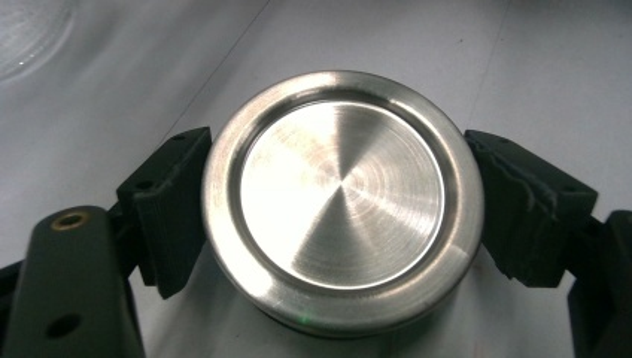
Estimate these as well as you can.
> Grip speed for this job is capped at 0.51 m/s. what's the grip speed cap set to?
0.51 m/s
> camera to the spot at pixel [280, 161] distance pls
Use inches.
I'd say 3.2 inches.
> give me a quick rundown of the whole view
A round, shiny brushed-metal object with a raised rim sits between two black gripper fingers. Under it is a pale grey surface with faint lines, and part of something clear and rounded shows at the top left.
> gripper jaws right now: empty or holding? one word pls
Holding
> how far away is the spot at pixel [613, 100] from the round brushed-steel lid at pixel [343, 197]
Use inches.
Around 4.7 inches, point to point.
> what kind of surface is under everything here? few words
Plain pale grey surface with faint lines
